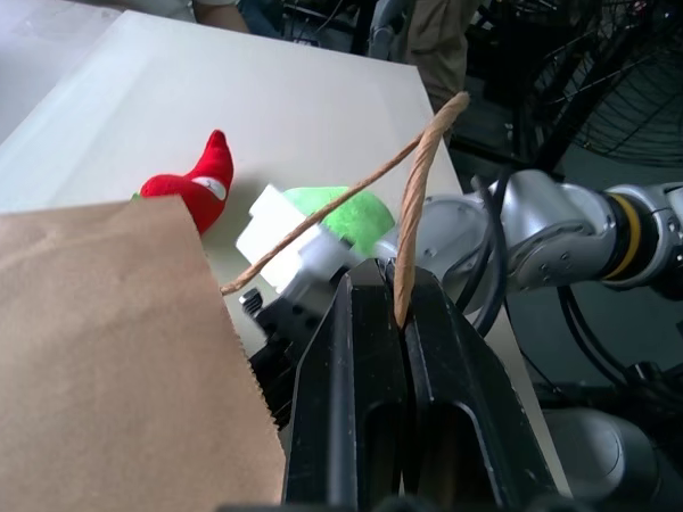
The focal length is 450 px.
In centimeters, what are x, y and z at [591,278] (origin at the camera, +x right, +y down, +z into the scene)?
(15.3, 1.4, 27.1)

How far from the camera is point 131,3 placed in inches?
27.78

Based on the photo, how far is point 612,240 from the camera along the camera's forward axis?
0.840 ft

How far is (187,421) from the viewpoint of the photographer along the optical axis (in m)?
0.116

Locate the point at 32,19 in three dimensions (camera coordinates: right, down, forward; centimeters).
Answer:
(-34.0, -26.0, 48.8)

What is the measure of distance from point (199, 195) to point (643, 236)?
282mm

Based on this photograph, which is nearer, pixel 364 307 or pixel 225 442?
pixel 364 307

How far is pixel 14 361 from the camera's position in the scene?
0.123 metres

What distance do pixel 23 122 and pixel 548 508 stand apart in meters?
0.445

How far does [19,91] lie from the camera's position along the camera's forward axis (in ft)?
1.282

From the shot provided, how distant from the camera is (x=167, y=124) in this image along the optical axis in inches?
15.80

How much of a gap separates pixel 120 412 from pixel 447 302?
0.090 m

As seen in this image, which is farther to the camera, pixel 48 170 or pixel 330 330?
pixel 48 170

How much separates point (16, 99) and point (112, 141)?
99 millimetres

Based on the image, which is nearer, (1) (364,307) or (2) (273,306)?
(1) (364,307)

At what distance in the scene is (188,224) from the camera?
0.180 meters

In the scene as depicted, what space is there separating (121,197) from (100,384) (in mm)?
243

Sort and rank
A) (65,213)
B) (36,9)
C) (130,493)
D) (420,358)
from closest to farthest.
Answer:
1. (420,358)
2. (130,493)
3. (65,213)
4. (36,9)

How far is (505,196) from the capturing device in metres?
0.243

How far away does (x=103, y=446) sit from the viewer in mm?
111

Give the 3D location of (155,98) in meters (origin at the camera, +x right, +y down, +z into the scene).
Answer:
(-0.178, -0.151, 0.428)

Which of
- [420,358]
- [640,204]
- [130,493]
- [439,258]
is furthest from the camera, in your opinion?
[640,204]

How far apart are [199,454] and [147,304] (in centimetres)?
4.9
